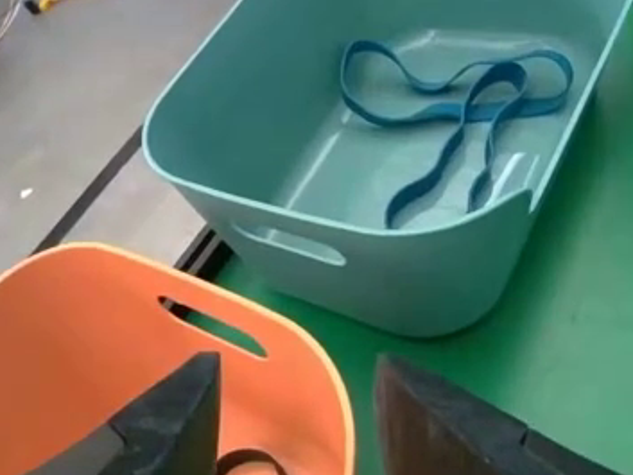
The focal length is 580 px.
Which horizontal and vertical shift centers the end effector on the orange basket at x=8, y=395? 12.7cm to the left / 9.3cm down
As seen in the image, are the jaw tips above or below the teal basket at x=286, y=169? below
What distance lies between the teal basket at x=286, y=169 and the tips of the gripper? 29.8cm
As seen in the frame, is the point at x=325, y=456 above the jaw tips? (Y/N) N
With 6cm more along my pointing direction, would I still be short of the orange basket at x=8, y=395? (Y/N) Y
